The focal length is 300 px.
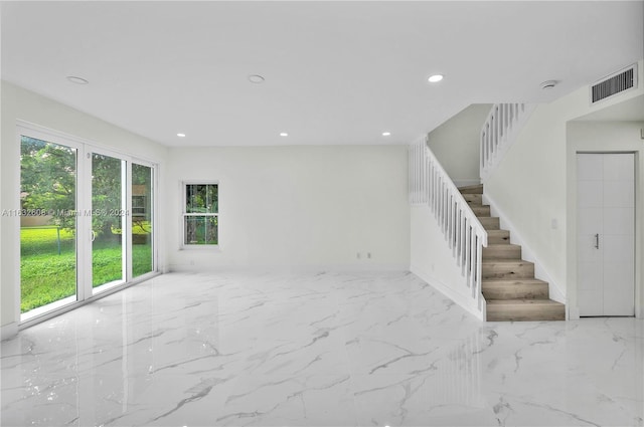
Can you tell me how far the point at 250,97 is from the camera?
3383 mm

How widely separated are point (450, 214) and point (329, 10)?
324 centimetres

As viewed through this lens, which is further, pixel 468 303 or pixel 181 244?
pixel 181 244

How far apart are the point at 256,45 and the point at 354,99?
1.45m

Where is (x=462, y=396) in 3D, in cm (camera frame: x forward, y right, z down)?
(204, 95, 124)

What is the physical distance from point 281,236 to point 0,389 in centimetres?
421

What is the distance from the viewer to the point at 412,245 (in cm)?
583

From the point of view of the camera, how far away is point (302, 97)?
338 centimetres

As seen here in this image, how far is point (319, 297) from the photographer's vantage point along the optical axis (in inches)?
167

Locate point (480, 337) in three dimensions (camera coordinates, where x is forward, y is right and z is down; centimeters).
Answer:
(295, 155, 121)

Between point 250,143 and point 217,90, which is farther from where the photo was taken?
point 250,143

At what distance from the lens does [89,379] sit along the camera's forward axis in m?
2.24

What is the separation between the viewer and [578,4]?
1.87m

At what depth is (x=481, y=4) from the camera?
1857 mm

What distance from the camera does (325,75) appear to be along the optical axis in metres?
2.82

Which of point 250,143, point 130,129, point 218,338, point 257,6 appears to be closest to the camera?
point 257,6

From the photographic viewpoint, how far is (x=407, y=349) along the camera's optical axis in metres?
2.68

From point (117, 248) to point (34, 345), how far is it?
2.18m

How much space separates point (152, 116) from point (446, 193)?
167 inches

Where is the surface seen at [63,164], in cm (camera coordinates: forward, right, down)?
(378, -324, -62)

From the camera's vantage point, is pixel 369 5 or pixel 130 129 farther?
pixel 130 129

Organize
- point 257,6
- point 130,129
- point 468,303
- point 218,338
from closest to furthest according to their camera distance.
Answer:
point 257,6 → point 218,338 → point 468,303 → point 130,129

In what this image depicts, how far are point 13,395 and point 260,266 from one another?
13.3 ft
